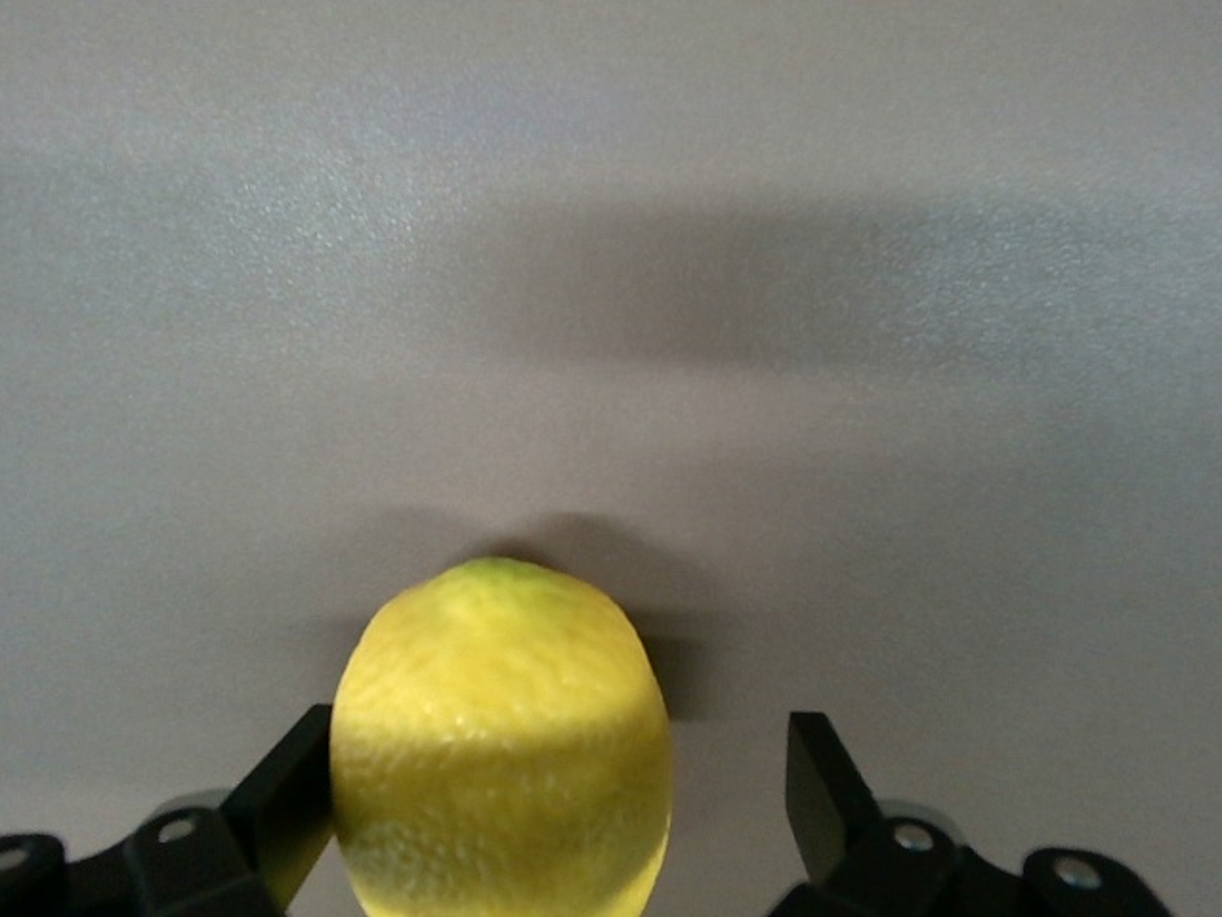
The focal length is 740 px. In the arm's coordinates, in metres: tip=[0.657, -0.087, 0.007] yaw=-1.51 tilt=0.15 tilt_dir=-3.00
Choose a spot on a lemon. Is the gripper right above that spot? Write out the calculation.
Lemon: at (501, 744)
Spot straight below the gripper: (573, 715)
Gap right in the image ≈ -0.008 m
Gap up in the image ≈ 0.030 m (measured in the arm's xy plane; from this camera angle, the point appears below the landing spot)
Image right, in the arm's axes = (cos(yaw), sin(yaw)) = (cos(-1.51), sin(-1.51)) = (0.061, -0.998)
Image up, in the arm's axes = (-sin(yaw), cos(yaw)) = (0.998, 0.061)
Move = gap right × image right + gap up × image up = -0.008 × (0.061, -0.998) + 0.030 × (0.998, 0.061) = (0.029, 0.010) m
Goal = tip + move = (0.657, -0.087) + (0.029, 0.010) = (0.686, -0.077) m
Length of the move = √(0.029² + 0.010²) = 0.031 m
Lined up (within 0.02 m)? 0.031 ≥ 0.02, so no
